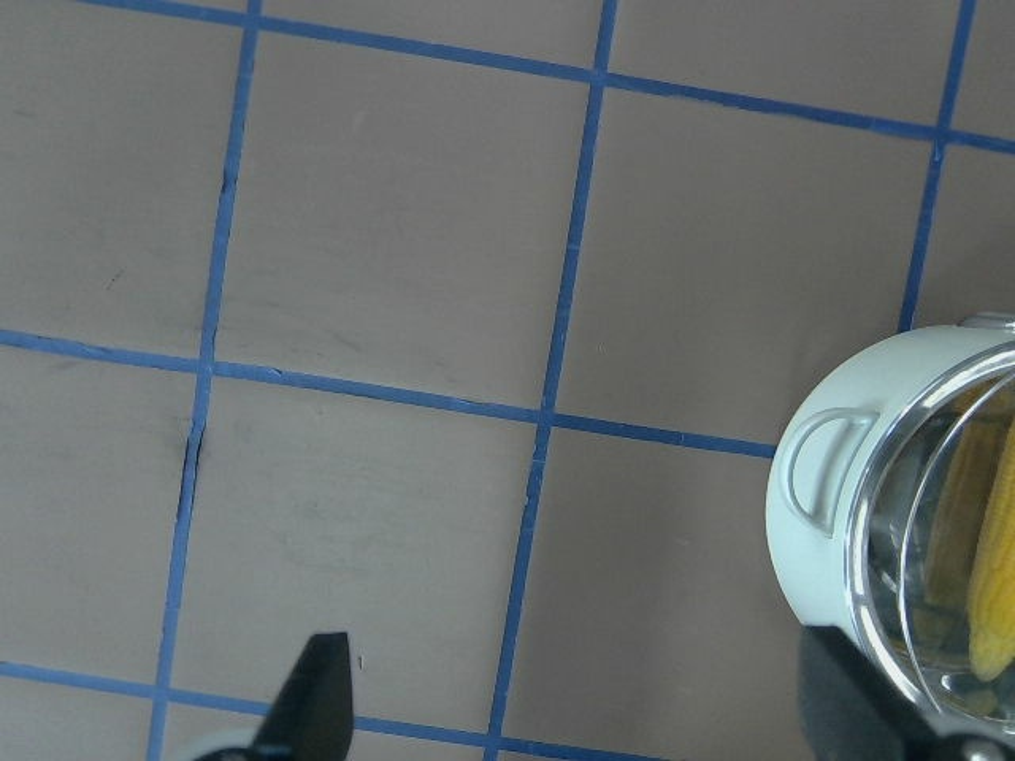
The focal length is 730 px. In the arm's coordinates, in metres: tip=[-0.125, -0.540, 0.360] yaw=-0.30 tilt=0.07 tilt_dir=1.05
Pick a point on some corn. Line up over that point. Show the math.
Corn: at (992, 585)
Where the gripper would land: (522, 443)
Offset right in the picture ≈ 0.281 m
Offset up in the picture ≈ -0.079 m
Picture right, in the arm's axes = (cos(yaw), sin(yaw)) = (cos(-0.30), sin(-0.30)) = (0.955, -0.296)
Picture up, in the arm's axes = (-sin(yaw), cos(yaw)) = (0.296, 0.955)
Move = offset right · picture right + offset up · picture up = 0.281 · (0.955, -0.296) + (-0.079) · (0.296, 0.955) = (0.245, -0.159) m
New position = tip + move = (-0.125, -0.540) + (0.245, -0.159) = (0.120, -0.699) m
Distance to move = √(0.245² + (-0.159)²) = 0.292 m
Lined up already (within 0.02 m)? 0.292 ≥ 0.02, so no
